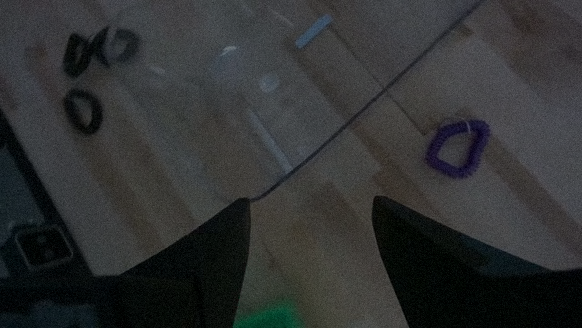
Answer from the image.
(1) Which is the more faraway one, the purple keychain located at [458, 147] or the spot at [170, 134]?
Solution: That would be the spot at [170, 134].
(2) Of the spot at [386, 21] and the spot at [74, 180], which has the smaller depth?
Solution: Looks like the spot at [386, 21].
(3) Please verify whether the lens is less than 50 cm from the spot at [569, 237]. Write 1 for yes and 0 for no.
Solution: 1
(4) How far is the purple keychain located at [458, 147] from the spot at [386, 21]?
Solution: The distance is about 12.9 cm.
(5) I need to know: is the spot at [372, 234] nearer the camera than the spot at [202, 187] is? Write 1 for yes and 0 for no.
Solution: 1
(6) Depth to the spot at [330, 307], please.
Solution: About 26.6 cm from the camera.
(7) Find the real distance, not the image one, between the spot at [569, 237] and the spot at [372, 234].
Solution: Looks like 14.8 cm.
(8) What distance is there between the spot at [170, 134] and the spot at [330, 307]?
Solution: Approximately 23.4 cm.
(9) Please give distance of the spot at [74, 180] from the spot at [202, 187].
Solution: The distance is about 16.5 cm.
